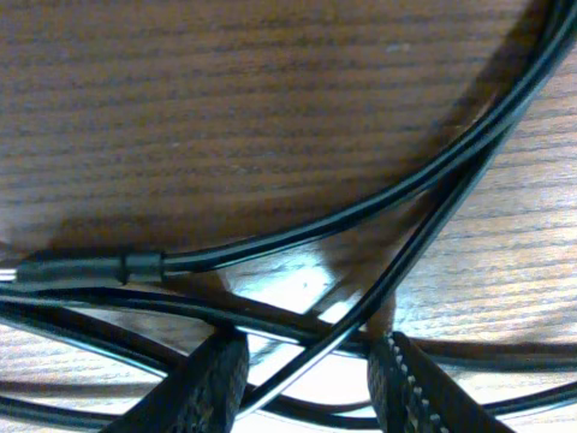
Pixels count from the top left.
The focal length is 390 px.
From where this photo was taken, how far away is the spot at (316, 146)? 7.5 centimeters, roughly.
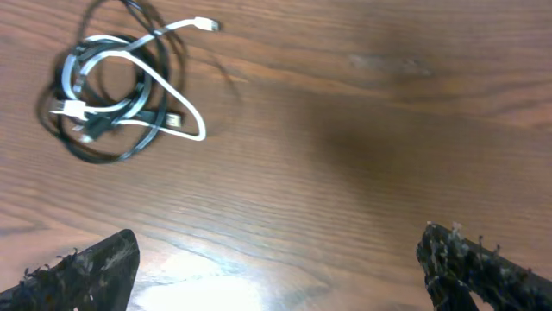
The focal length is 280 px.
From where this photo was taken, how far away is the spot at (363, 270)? 25.2 centimeters, roughly.
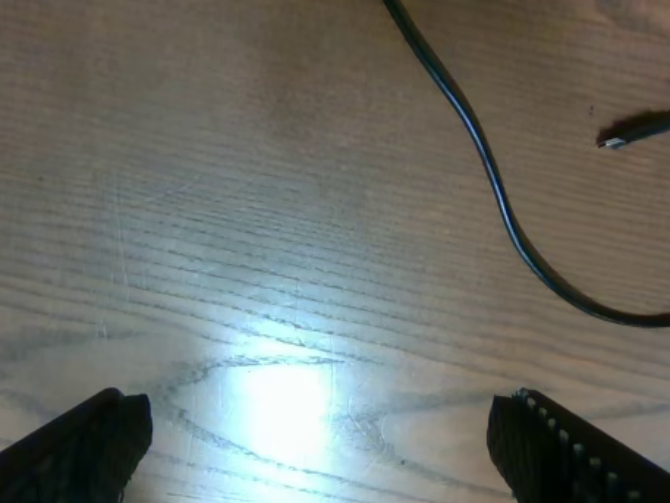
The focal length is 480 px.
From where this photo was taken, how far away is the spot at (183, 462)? 26.1 centimeters, roughly.
